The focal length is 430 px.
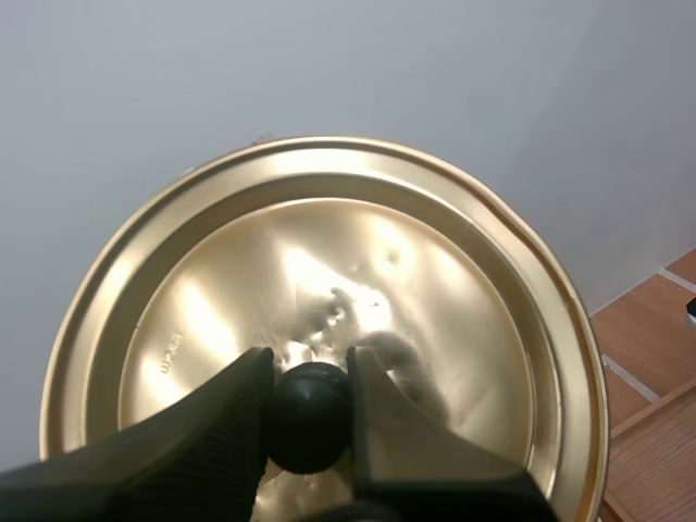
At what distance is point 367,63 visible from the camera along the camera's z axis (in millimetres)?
341

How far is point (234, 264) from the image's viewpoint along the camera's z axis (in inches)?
5.82

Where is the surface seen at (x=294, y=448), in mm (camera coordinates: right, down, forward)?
(-16, 50, 111)

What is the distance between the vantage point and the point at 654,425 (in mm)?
467

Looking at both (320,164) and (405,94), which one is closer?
(320,164)

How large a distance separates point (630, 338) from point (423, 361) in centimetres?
54.9

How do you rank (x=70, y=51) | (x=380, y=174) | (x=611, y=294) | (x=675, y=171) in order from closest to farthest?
(x=380, y=174) < (x=70, y=51) < (x=675, y=171) < (x=611, y=294)

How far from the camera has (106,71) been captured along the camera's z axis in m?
0.282

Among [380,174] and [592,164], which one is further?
[592,164]

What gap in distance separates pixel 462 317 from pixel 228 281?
0.264ft

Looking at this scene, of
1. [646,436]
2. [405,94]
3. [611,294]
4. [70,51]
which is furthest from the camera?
[611,294]

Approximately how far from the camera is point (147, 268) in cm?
14.4

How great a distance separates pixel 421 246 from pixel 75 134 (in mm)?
276

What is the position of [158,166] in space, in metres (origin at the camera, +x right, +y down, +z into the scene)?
(-0.150, -0.071, 0.320)

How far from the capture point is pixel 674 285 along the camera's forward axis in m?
0.588

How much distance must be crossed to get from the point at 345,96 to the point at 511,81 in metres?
0.167

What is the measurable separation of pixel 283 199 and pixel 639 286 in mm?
642

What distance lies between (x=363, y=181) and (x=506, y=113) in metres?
0.327

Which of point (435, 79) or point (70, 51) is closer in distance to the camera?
point (70, 51)

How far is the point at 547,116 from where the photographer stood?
42.8cm

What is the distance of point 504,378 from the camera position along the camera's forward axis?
0.439 ft

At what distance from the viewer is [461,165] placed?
1.376 ft

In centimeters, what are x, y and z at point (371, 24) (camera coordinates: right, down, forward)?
(1.2, -18.4, 32.8)
